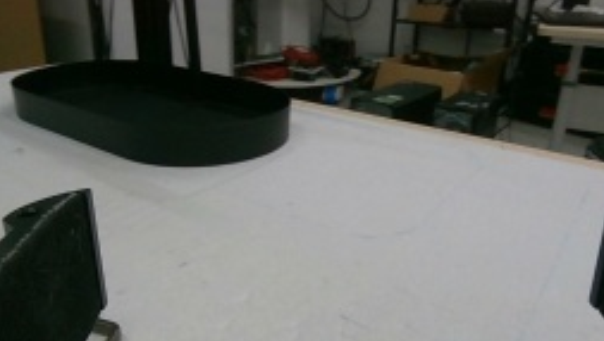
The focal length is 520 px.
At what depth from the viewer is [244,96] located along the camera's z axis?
1.626 feet

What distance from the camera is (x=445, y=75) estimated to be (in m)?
2.522

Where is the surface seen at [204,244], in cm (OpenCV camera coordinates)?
(-5.2, 3.9, 27.0)

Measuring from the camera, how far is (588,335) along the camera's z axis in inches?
8.28

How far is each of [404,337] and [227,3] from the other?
260.0 centimetres

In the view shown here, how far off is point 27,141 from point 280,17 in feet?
9.546

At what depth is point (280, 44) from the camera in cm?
325.3

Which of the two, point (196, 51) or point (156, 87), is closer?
point (196, 51)

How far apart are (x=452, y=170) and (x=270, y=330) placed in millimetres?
216

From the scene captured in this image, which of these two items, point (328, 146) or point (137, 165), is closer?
point (137, 165)

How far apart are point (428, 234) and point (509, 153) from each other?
162 mm

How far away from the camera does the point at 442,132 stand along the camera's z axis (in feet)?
1.505

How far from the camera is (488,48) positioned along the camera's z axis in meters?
3.087

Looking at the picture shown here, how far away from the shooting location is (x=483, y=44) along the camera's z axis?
3.100m

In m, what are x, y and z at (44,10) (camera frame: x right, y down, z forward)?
(-1.159, -0.718, 2.316)

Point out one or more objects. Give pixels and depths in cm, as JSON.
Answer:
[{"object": "empty black oval tray", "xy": [149, 110], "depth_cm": 50.3}]

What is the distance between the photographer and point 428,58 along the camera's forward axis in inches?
118.34

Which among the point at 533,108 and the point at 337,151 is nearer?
the point at 337,151
